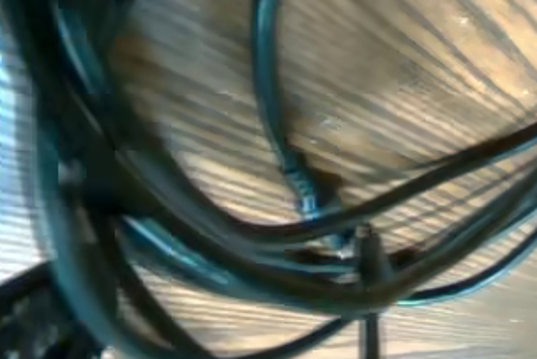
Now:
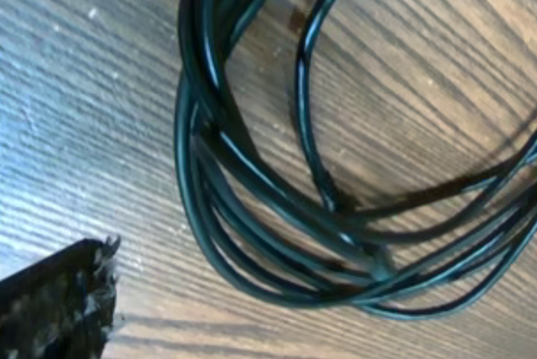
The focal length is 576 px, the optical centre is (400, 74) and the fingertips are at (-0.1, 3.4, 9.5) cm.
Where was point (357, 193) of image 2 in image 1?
[346, 171]
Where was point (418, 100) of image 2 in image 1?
[442, 48]
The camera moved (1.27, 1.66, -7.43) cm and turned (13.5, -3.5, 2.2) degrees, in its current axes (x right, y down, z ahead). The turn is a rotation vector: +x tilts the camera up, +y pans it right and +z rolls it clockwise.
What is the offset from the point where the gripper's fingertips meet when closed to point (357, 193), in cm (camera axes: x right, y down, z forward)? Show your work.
In image 1: (346, 171)
Lens distortion: small
With the camera's turn undone = (346, 171) rotated by (-13.5, 3.5, -2.2) degrees = (386, 320)
Shift in y = 320 - 193 = 127 px
Pixels from centre = 320 - 74 = 246 px
Depth = (focal length * move down - pixels from centre * move ahead) / shift = (576 * 1.66 - 246 * (-7.43)) / 127 = (956.16 - (-1827.78)) / 127 = 2783.94 / 127 = 21.9 cm
Right of the camera = (x - centre x) * depth / focal length = (357 - 400) * 21.9 / 576 = -1.6 cm
Down from the camera = (y - centre y) * depth / focal length = (193 - 74) * 21.9 / 576 = 4.5 cm
From the fingertips = (right, down, depth) - fingertips = (-1.6, 4.5, 21.9) - (-0.1, 3.4, 9.5) = (-1.5, 1.1, 12.4) cm
Between the fingers? no
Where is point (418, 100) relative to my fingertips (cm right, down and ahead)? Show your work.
In image 1: (442, 48)
Lens distortion: small
With the camera's turn undone = (442, 48) rotated by (-13.5, 3.5, -2.2) degrees = (480, 183)
Shift in y = 183 - 100 = 83 px
Pixels from centre = 183 - 74 = 109 px
Depth = (focal length * move down - pixels from centre * move ahead) / shift = (576 * 1.66 - 109 * (-7.43)) / 83 = (956.16 - (-809.87)) / 83 = 1766.03 / 83 = 21.3 cm
Right of the camera = (x - centre x) * depth / focal length = (418 - 400) * 21.3 / 576 = 0.7 cm
Down from the camera = (y - centre y) * depth / focal length = (100 - 74) * 21.3 / 576 = 1.0 cm
From the fingertips = (right, down, depth) - fingertips = (0.7, 1.0, 21.3) - (-0.1, 3.4, 9.5) = (0.8, -2.4, 11.8) cm
Between the fingers? no
